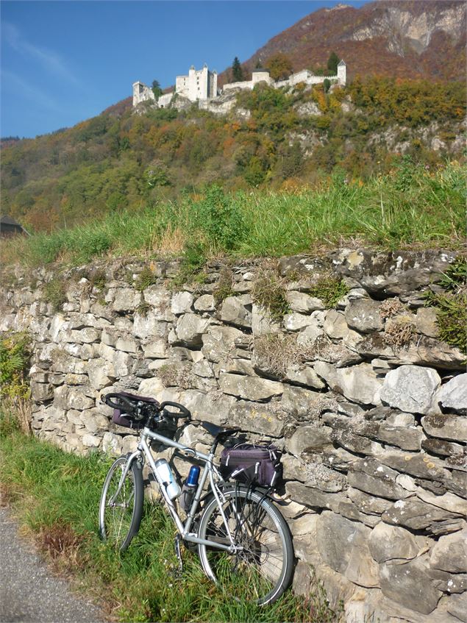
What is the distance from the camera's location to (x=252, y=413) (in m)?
3.43

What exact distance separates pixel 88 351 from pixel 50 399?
3.47 ft

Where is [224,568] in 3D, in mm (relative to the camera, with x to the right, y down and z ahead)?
(-59, 1704, 3148)

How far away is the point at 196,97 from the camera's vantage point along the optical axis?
78.4m

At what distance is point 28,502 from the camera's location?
4.25 metres

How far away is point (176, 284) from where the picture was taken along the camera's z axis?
4246 millimetres

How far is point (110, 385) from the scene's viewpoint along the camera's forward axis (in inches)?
193

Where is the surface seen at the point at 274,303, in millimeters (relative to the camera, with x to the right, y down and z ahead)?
(297, -58, 3416)

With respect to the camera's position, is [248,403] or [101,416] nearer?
[248,403]

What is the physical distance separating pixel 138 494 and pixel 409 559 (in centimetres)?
197

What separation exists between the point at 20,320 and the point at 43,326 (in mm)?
748

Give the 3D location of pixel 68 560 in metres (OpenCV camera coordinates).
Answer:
(-1.20, 1.80, 3.44)

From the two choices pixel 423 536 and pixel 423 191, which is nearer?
pixel 423 536

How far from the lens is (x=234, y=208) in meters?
4.29

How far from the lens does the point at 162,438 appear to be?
353 centimetres

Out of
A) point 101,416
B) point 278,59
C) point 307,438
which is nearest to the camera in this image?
point 307,438

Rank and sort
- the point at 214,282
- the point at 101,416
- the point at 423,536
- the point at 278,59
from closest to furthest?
the point at 423,536 → the point at 214,282 → the point at 101,416 → the point at 278,59

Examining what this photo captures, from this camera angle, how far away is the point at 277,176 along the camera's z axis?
1141 centimetres

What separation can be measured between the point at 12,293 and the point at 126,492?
14.3 ft

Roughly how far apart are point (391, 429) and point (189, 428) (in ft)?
5.73

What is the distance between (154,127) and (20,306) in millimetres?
46941

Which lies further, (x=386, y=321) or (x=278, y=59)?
(x=278, y=59)

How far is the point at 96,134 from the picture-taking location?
164 feet
